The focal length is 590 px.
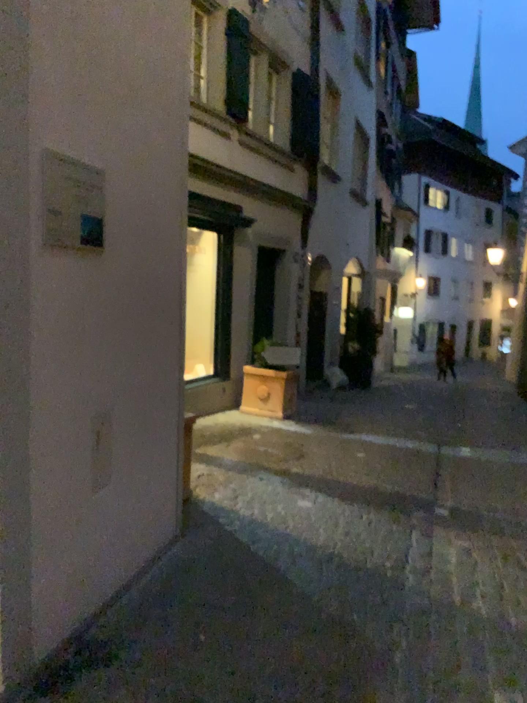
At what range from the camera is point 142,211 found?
2549 mm

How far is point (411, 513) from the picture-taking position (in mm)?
3758

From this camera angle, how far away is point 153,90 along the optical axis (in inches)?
99.8

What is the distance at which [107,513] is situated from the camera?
7.73 feet

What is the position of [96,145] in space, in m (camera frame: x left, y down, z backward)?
(0.60, -0.71, -2.11)

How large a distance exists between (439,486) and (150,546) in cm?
237

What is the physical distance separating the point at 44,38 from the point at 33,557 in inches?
63.4

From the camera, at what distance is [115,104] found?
88.4 inches

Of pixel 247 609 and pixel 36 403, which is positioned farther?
pixel 247 609

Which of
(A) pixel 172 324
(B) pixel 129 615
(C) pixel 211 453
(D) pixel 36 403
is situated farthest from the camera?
(C) pixel 211 453

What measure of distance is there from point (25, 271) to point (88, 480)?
0.85m

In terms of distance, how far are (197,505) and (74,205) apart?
2187mm

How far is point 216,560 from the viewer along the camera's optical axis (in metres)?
2.87

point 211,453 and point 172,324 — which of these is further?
point 211,453

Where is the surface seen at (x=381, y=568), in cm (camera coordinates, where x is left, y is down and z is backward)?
(-59, 112, -293)

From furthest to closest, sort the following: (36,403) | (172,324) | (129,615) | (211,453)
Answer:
(211,453) → (172,324) → (129,615) → (36,403)

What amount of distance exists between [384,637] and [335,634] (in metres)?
0.20

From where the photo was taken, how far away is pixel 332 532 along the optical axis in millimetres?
3334

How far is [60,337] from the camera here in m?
1.96

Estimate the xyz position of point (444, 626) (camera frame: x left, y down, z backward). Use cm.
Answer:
(-75, 117, -243)

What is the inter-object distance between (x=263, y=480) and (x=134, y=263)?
2.18m

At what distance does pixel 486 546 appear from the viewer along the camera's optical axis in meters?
3.28
